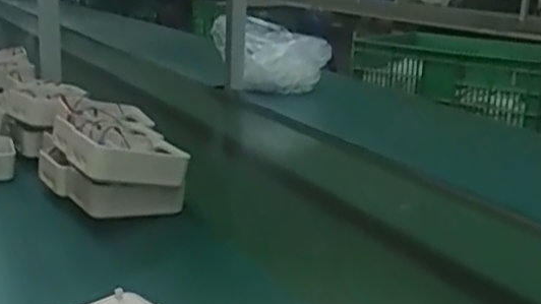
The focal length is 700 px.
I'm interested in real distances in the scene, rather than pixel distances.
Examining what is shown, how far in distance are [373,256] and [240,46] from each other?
65.6 centimetres

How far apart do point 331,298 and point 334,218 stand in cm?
16.3

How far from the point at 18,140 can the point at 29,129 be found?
0.030 meters

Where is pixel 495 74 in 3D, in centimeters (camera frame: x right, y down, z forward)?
(67.4, -23.1, 208.9)

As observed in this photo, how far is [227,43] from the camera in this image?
173.0 centimetres

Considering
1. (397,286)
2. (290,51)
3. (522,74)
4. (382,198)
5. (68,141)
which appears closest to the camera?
(68,141)

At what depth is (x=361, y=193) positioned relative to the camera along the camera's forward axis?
1.602 m

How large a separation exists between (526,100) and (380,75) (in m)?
0.480

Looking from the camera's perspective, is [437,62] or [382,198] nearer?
[382,198]

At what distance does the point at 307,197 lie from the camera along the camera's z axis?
1425 mm

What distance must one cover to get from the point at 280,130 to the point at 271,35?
0.259 meters

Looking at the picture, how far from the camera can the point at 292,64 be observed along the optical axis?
1.719 m

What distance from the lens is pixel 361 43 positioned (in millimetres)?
2330

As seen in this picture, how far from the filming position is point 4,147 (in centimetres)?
102.2

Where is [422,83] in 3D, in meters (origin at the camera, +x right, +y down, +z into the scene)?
(0.489, -0.219, 2.250)

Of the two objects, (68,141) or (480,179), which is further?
(480,179)

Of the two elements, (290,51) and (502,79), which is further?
(502,79)

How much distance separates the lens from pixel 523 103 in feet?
6.670

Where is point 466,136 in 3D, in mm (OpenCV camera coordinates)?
(617, -48, 2204)

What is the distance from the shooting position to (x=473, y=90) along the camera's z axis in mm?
2154

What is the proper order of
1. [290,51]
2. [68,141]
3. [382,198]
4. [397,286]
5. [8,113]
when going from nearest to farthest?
[68,141] → [8,113] → [397,286] → [382,198] → [290,51]

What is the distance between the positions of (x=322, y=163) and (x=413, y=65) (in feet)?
2.497

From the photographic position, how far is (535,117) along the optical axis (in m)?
1.996
